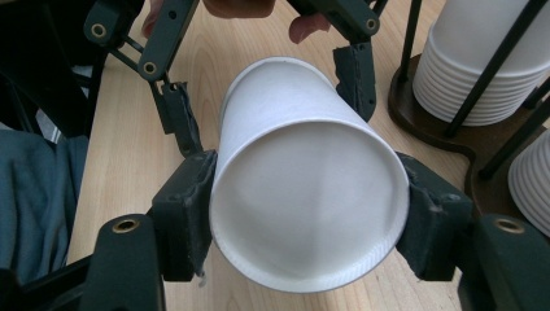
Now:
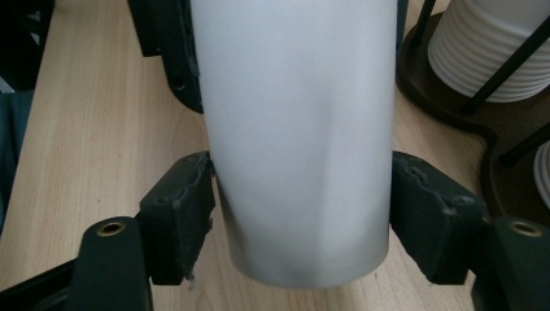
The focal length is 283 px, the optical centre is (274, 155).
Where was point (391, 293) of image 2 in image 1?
[390, 292]
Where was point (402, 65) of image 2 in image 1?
[392, 99]
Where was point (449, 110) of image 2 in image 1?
[433, 135]
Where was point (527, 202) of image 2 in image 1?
[504, 209]
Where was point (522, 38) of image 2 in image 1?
[476, 75]
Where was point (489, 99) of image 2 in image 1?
[465, 123]
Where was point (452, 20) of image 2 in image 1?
[425, 61]
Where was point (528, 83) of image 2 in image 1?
[495, 109]
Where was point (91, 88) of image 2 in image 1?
[134, 132]
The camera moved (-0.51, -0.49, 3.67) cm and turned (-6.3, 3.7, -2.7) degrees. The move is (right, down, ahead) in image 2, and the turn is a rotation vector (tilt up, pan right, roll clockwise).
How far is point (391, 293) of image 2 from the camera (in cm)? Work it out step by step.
Same point in image 1: (390, 292)
Lens distortion: small
With the camera's turn undone = (390, 292) rotated by (6.3, -3.7, 2.7) degrees = (359, 257)
Parallax in y = 257 − 293 = -36 px
Pixels from centre = 257 − 155 = 102 px
Depth = (focal length × move down − pixels from centre × move ahead) ÷ parallax = (283 × (-0.49) − 102 × 3.67) ÷ (-36) = (-138.67 − 374.34) ÷ (-36) = -513.01 ÷ (-36) = 14.3 cm
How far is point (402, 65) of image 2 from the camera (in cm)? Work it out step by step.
Same point in image 1: (392, 99)
Lens distortion: small
With the camera's turn undone = (392, 99) rotated by (6.3, -3.7, 2.7) degrees = (377, 73)
Parallax in x = 377 − 402 = -25 px
Pixels from centre = 377 − 274 = 103 px
Depth = (focal length × move right − pixels from centre × move ahead) ÷ parallax = (283 × (-0.51) − 103 × 3.67) ÷ (-25) = (-144.33 − 378.01) ÷ (-25) = -522.34 ÷ (-25) = 20.9 cm
